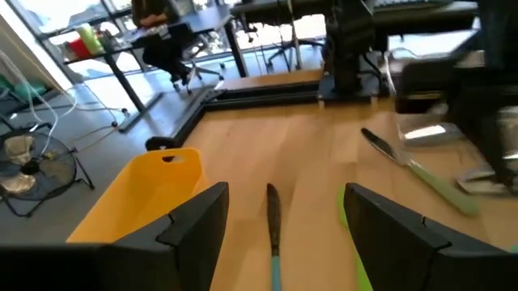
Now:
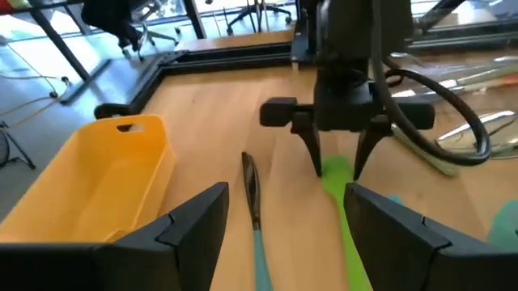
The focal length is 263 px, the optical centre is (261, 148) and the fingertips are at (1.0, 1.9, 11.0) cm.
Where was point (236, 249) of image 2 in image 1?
[256, 274]
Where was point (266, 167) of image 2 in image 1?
[288, 198]
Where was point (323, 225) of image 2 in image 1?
[337, 255]
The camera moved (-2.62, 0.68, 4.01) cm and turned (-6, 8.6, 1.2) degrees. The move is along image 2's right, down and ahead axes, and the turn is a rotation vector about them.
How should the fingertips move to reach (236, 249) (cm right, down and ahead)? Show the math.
In image 1: (256, 274)
Lens distortion: small
Without the rotation = (256, 274) rotated by (6, -8.6, -1.2) degrees = (219, 243)
Disparity in x = 219 − 236 = -17 px
Pixels from centre = 219 − 261 = -42 px
Depth = (focal length × move right − pixels from centre × move ahead) ÷ disparity = (263 × (-2.62) − (-42) × 4.01) ÷ (-17) = (-689.06 − (-168.42)) ÷ (-17) = -520.64 ÷ (-17) = 30.6 cm
Right of the camera = (x − centre x) × depth ÷ focal length = (236 − 261) × 30.6 ÷ 263 = -2.9 cm
Down from the camera = (y − centre y) × depth ÷ focal length = (249 − 148) × 30.6 ÷ 263 = 11.8 cm
Offset = (right, down, depth) − fingertips = (-2.9, 11.8, 30.6) − (1.0, 1.9, 11.0) = (-3.9, 9.9, 19.6) cm
Between the fingers? no
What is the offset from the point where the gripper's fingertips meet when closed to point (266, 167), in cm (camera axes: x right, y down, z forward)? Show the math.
In image 1: (288, 198)
Lens distortion: small
Without the rotation = (288, 198) rotated by (6, -8.6, -1.2) degrees = (249, 170)
Disparity in x = 249 − 266 = -17 px
Pixels from centre = 249 − 261 = -12 px
Depth = (focal length × move right − pixels from centre × move ahead) ÷ disparity = (263 × (-2.62) − (-12) × 4.01) ÷ (-17) = (-689.06 − (-48.12)) ÷ (-17) = -640.94 ÷ (-17) = 37.7 cm
Right of the camera = (x − centre x) × depth ÷ focal length = (266 − 261) × 37.7 ÷ 263 = 0.7 cm
Down from the camera = (y − centre y) × depth ÷ focal length = (167 − 148) × 37.7 ÷ 263 = 2.7 cm
Offset = (right, down, depth) − fingertips = (0.7, 2.7, 37.7) − (1.0, 1.9, 11.0) = (-0.3, 0.8, 26.7) cm
Between the fingers? no
